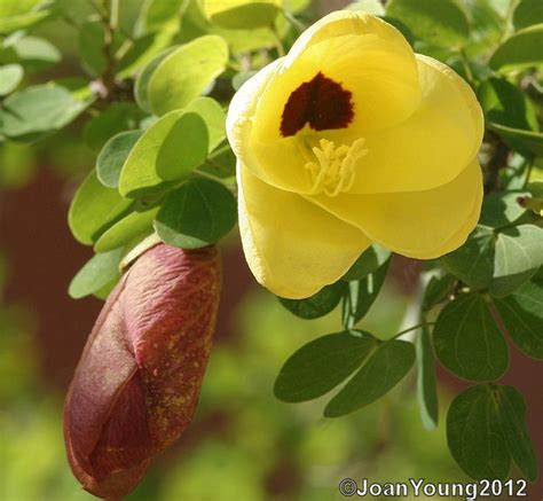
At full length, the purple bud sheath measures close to 5.0 centimeters.
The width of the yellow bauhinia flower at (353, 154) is 4.9 centimeters.
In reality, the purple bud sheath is 2.3 centimeters wide.
